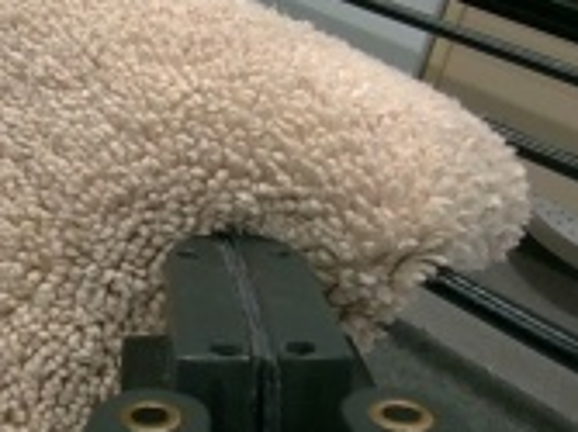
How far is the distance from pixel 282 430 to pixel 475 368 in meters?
1.48

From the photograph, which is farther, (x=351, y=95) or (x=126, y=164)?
(x=351, y=95)

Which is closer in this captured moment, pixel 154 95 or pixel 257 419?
pixel 257 419

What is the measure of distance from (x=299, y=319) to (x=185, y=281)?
1.6 cm

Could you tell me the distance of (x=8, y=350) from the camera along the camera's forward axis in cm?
11.1

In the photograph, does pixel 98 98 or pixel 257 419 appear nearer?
pixel 257 419

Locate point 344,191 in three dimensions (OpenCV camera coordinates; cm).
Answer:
(0.8, -0.4, 11.9)

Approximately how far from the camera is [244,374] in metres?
0.08

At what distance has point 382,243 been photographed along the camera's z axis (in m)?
0.12

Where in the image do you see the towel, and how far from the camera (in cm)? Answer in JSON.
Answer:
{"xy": [119, 160], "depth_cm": 11.8}

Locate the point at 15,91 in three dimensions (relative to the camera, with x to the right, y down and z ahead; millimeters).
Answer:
(-49, -22, 129)

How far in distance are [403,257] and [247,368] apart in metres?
0.05

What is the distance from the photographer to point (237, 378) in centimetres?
7.7

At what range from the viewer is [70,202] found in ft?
0.39

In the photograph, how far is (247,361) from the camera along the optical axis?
0.08 m

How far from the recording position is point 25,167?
12.1 cm

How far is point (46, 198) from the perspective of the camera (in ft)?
0.39
